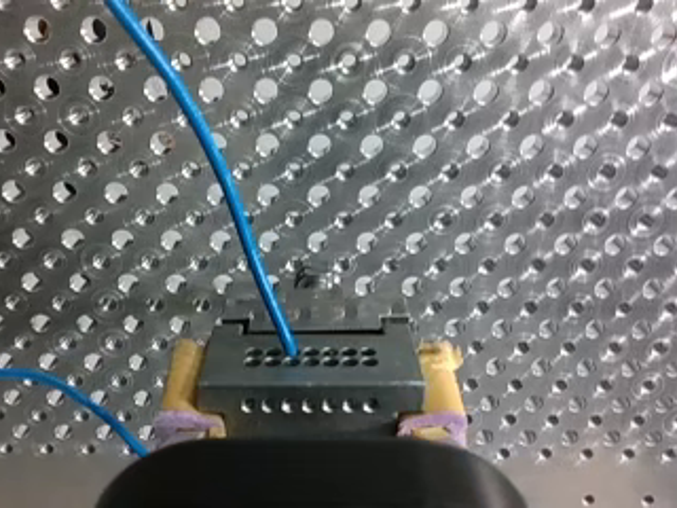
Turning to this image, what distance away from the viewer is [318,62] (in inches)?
9.13

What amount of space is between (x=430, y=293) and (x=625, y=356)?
0.09 metres

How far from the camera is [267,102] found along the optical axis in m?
0.24

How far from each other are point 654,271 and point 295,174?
154 mm

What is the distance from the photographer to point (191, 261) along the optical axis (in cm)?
26.5

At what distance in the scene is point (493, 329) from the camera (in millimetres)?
282

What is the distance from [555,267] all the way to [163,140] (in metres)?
0.17

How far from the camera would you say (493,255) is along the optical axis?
26.6cm

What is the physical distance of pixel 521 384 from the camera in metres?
0.29

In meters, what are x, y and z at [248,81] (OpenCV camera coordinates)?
(-0.033, -0.063, 0.234)

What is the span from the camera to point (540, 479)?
1.044 ft

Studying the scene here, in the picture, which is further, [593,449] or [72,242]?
[593,449]

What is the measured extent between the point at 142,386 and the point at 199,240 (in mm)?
80

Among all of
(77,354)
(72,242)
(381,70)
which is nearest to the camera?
(381,70)

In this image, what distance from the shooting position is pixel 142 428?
0.30 m

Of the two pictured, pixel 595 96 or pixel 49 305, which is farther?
pixel 49 305

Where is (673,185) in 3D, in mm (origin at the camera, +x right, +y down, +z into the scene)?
(130, -27, 257)

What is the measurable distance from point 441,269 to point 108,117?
14.5 centimetres

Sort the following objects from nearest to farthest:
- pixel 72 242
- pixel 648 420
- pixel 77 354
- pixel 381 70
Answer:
pixel 381 70 → pixel 72 242 → pixel 77 354 → pixel 648 420

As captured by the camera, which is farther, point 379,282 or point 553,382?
point 553,382

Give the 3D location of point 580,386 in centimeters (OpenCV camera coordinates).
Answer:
(11.0, 6.0, 29.5)

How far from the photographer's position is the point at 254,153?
0.24 meters
